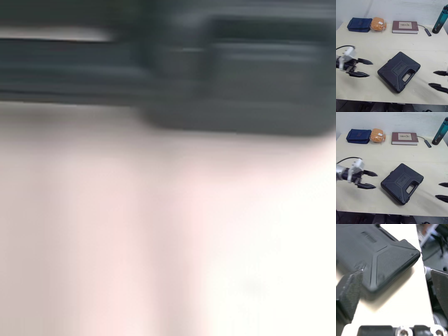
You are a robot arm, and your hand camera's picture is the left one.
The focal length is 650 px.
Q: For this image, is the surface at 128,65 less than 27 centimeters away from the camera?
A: yes
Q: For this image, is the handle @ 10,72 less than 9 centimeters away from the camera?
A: no
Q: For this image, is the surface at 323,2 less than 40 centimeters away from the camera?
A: yes
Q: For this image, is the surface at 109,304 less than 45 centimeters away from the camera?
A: yes
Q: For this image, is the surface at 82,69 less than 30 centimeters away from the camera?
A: yes
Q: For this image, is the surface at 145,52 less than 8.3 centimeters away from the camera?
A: no
